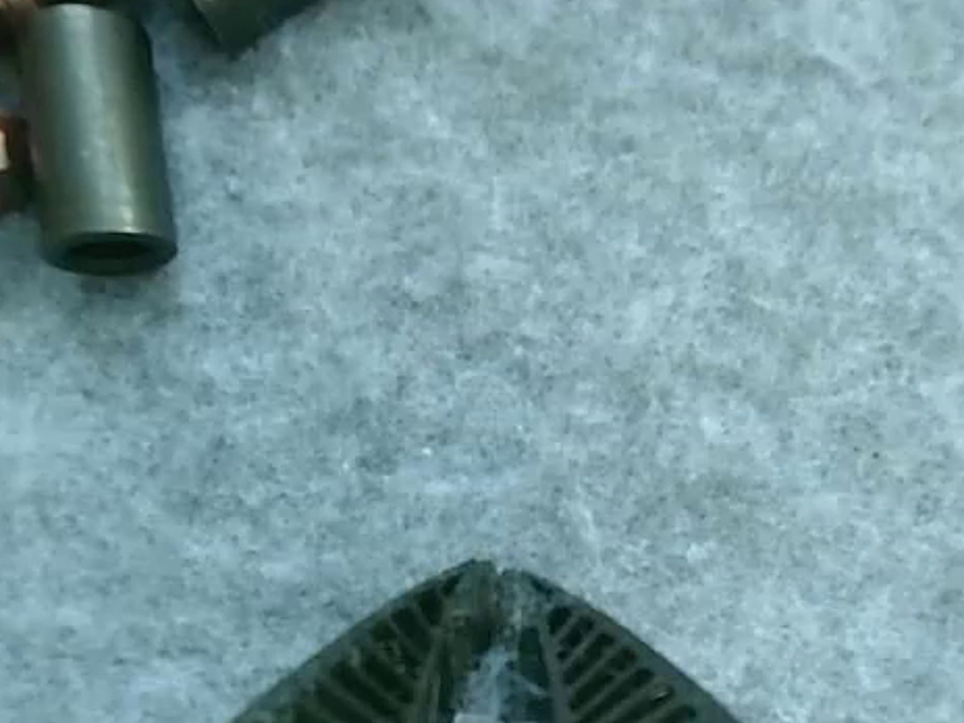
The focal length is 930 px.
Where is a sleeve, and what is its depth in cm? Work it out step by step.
Position in the image: (98, 138)
Edges: (79, 4), (111, 274)
Size in the image = √((111 - 79)² + (274 - 4)²) = 272 px
Real size ≈ 3.8 cm
Depth = focal length × real size / size in the image = 930 × 3.8 / 272 = 13.0 cm
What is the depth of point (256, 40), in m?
0.146
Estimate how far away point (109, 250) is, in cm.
13.7
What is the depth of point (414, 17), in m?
0.150
